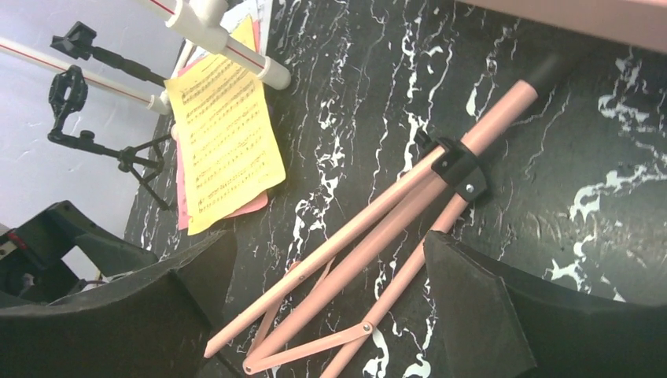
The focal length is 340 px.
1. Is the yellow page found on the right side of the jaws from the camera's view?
No
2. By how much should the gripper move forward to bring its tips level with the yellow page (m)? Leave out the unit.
0.277
